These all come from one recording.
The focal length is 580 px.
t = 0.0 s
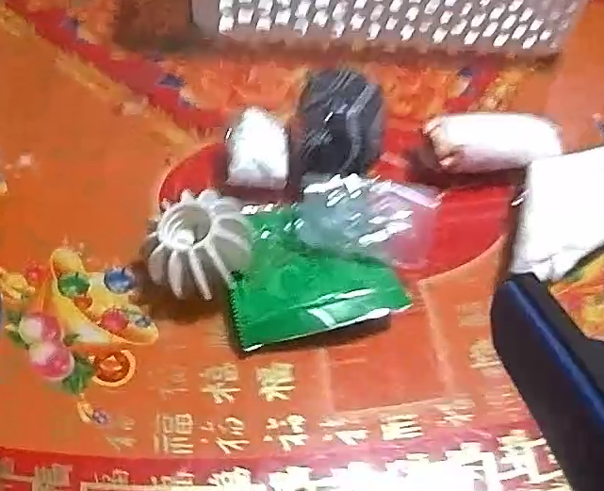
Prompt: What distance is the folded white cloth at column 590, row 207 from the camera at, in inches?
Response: 10.3 inches.

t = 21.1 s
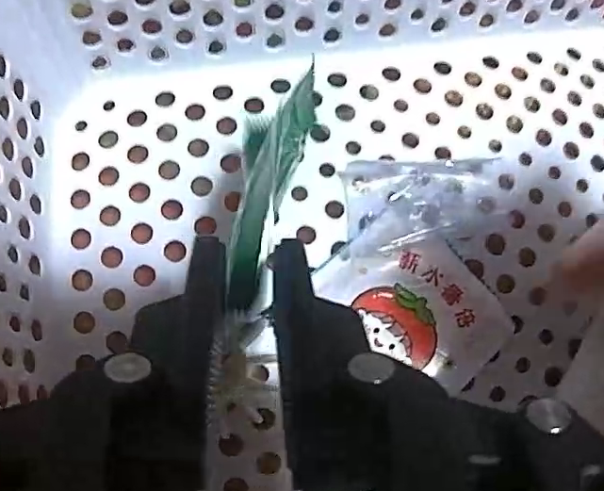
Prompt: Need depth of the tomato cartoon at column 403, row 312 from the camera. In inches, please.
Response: 7.7 inches.

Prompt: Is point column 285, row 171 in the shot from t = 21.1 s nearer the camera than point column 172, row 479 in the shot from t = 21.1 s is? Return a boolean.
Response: False

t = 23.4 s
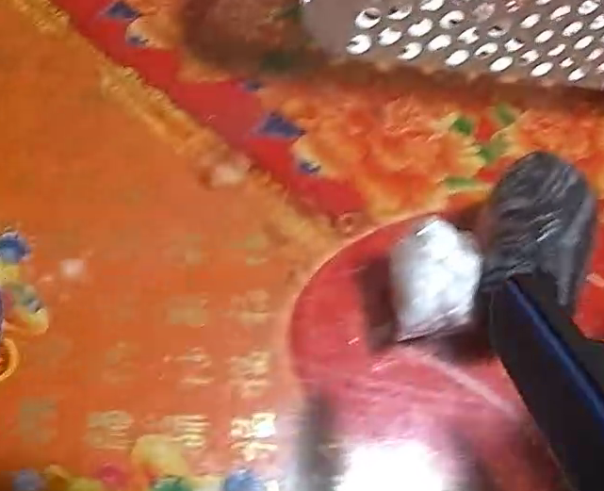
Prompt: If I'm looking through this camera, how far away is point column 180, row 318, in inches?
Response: 7.3 inches.

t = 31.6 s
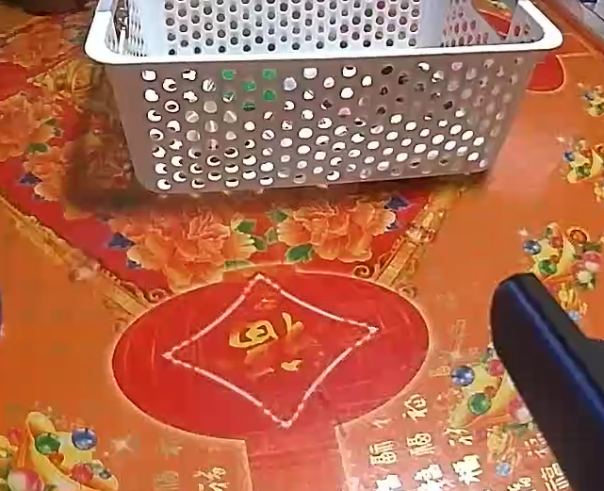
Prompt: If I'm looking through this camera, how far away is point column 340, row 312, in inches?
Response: 13.7 inches.

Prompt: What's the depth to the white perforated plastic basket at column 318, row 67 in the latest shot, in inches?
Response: 12.3 inches.

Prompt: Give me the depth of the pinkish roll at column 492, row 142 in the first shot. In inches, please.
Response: 10.9 inches.

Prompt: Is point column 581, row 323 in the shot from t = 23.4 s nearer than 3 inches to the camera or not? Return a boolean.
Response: False

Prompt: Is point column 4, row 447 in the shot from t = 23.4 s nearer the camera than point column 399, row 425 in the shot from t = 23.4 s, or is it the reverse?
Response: Point column 4, row 447 in the shot from t = 23.4 s.

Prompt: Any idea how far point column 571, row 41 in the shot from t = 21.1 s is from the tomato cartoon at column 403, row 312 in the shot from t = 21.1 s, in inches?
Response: 5.8 inches.

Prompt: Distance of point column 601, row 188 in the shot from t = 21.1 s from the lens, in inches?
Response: 8.5 inches.

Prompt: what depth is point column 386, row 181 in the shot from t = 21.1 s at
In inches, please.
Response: 8.2 inches.

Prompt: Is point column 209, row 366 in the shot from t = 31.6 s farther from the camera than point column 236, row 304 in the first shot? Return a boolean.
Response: True

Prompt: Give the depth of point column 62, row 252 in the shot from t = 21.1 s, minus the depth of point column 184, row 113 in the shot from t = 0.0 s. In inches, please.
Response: -4.4 inches.

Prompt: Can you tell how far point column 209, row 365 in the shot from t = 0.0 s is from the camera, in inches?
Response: 8.7 inches.

